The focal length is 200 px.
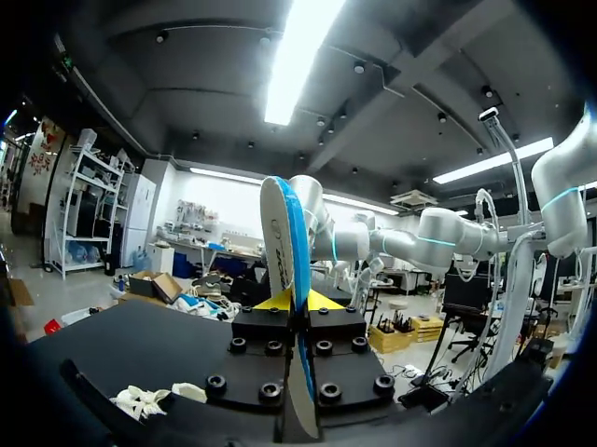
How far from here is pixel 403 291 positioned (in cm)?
507.7

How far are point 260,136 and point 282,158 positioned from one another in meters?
0.89

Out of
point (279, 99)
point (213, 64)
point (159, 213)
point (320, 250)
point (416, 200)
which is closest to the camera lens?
point (320, 250)

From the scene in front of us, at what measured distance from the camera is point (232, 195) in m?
4.75

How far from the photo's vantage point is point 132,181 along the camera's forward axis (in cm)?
279.2

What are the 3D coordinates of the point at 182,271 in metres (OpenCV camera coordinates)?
(-2.519, 1.131, 3.562)

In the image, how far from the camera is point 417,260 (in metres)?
0.47

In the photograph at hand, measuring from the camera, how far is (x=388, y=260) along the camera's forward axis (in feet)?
17.82

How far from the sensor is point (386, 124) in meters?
2.97

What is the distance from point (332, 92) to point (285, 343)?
3.13 m

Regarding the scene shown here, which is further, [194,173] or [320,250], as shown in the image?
[194,173]

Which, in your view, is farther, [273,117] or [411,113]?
[411,113]

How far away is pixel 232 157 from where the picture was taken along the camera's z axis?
447.3 centimetres

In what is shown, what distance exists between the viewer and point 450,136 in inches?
104.00

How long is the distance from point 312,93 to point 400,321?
3374 millimetres

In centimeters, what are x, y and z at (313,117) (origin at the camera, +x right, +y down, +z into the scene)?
(23.6, -178.6, 316.8)

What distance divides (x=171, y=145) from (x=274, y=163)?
284.9 centimetres

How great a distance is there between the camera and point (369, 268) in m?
1.73

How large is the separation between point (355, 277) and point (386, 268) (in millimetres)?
4002

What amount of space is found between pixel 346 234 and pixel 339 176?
15.692 ft

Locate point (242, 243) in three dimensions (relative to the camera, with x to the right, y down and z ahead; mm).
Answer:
(-1398, 598, 4558)

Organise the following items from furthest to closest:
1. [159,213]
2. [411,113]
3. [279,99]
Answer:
[159,213] > [411,113] > [279,99]

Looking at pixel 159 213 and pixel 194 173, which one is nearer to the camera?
pixel 159 213
